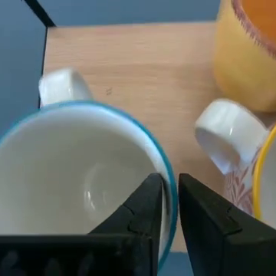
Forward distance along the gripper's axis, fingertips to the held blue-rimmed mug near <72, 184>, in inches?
1.0 inches
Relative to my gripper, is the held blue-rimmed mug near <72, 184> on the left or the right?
left
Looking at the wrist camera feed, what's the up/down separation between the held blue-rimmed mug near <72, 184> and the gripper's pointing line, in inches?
down: 0.6 inches
